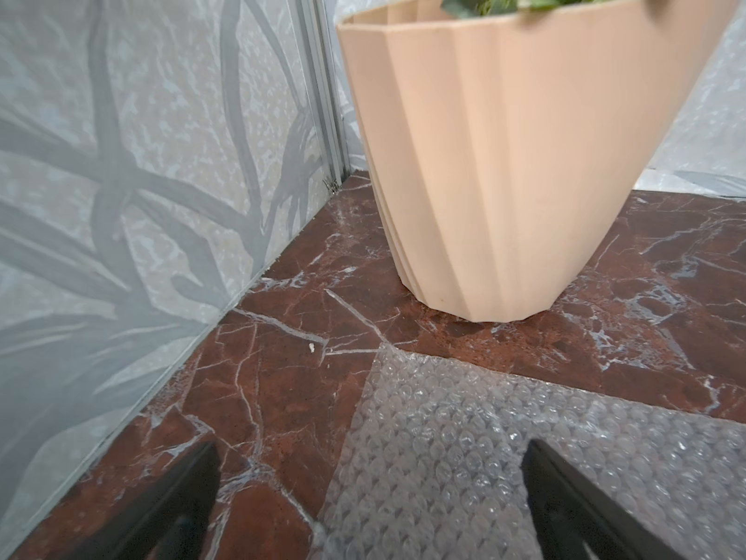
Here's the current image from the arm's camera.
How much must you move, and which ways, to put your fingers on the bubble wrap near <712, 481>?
Right 7 in, then down 3 in, then forward 1 in.
